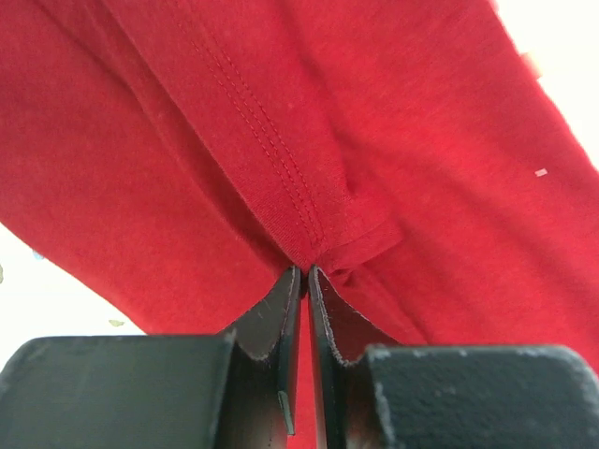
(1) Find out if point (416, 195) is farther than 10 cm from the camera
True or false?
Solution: True.
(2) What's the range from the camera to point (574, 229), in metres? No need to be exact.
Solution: 0.17 m.
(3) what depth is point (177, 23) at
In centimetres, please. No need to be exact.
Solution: 14 cm.
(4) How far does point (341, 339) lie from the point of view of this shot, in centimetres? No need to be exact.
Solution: 8 cm.
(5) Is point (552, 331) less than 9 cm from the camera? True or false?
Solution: False.
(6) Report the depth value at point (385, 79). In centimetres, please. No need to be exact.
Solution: 16 cm.
